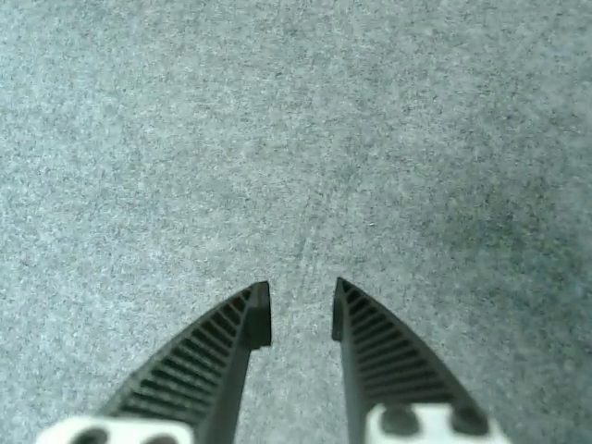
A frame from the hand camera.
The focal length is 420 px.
Query: If you stretched a string from the spot at pixel (462, 191) straight to the spot at pixel (52, 323), how long would it be? Use cm.
Result: 28.2
Query: Estimate the true distance between the spot at pixel (451, 356) and the spot at pixel (487, 346). Use cm.
Result: 2.4
Query: How far does the spot at pixel (360, 266) lie from the point of view of this shot? Use cm.
Result: 27.3
Query: Work out how far the spot at pixel (129, 125) is from the camera's viewpoint. Use cm.
Result: 28.1
Query: How far into the scene is the spot at pixel (462, 191), counting from the camera? Use cm.
Result: 27.7
